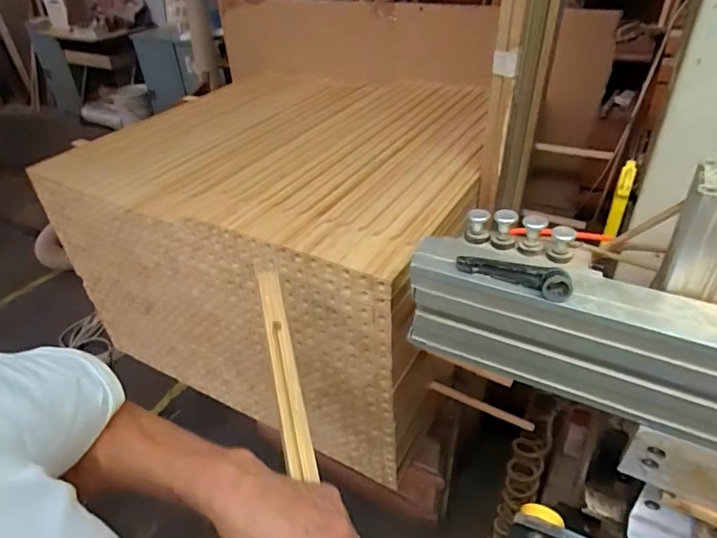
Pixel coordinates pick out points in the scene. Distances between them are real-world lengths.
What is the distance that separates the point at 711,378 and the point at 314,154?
69.2cm

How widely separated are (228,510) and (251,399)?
2.250ft

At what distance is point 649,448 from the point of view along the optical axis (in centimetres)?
41.9

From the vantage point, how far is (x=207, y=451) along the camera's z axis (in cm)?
37.7

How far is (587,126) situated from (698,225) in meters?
0.954

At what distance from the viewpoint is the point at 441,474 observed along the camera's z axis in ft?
4.249

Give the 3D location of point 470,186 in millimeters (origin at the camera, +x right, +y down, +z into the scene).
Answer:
(177, -130, 772)

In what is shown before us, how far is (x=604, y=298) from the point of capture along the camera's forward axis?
0.388m

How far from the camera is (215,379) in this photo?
1.066m

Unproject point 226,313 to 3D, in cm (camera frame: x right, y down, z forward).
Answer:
(-22.9, 7.8, 85.0)

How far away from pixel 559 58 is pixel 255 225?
74.3 centimetres

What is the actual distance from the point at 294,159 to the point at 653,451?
2.286 feet

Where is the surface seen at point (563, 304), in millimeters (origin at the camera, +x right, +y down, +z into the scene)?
(161, 28, 383)

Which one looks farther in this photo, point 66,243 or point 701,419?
point 66,243

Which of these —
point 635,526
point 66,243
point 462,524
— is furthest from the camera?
point 462,524

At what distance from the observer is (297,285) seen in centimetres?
67.7

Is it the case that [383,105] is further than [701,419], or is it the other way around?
[383,105]

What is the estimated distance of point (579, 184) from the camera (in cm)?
123.5

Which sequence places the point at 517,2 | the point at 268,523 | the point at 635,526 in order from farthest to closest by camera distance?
the point at 517,2
the point at 635,526
the point at 268,523

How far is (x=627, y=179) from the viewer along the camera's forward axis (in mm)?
693

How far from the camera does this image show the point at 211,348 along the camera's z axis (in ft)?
3.163

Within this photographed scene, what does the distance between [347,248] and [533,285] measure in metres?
0.283

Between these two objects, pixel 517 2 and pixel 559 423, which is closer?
pixel 517 2
